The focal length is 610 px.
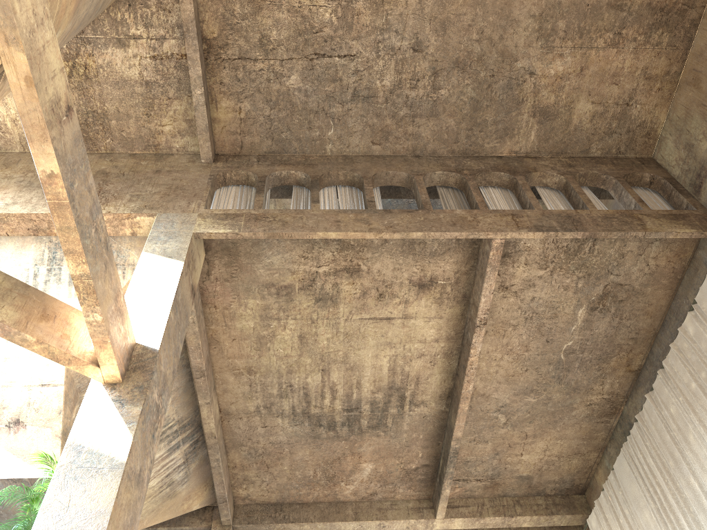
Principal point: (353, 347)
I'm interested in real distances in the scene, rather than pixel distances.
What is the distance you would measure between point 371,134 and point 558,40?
335cm

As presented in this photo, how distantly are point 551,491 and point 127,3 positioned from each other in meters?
12.7

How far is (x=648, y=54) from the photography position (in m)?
10.1

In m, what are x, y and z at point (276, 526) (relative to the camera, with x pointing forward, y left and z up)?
(13.45, 1.71, -3.97)

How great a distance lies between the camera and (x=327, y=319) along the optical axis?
1050 centimetres

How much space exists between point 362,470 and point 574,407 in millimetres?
4609

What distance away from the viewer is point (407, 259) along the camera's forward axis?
386 inches

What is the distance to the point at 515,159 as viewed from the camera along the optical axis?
10.9 m

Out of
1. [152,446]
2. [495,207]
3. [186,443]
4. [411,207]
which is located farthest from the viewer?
[411,207]

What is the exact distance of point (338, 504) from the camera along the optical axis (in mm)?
13859

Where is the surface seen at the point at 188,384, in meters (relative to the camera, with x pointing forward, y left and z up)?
(11.17, 3.03, -0.68)

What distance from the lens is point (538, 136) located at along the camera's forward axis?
1086 centimetres

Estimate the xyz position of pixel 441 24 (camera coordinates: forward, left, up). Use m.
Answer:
(9.59, -1.39, 5.10)

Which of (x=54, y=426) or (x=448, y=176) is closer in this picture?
(x=54, y=426)

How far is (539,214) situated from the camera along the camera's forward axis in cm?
935

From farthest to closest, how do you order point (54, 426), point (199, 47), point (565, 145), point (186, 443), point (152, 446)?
1. point (186, 443)
2. point (565, 145)
3. point (199, 47)
4. point (54, 426)
5. point (152, 446)

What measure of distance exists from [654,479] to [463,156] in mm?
6794

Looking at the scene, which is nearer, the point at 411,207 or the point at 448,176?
the point at 448,176

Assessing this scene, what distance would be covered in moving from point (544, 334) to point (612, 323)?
1.22 meters

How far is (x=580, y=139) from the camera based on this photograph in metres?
10.9

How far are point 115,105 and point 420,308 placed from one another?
6.12 metres

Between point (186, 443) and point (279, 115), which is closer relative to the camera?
point (279, 115)

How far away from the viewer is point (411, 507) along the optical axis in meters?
13.9
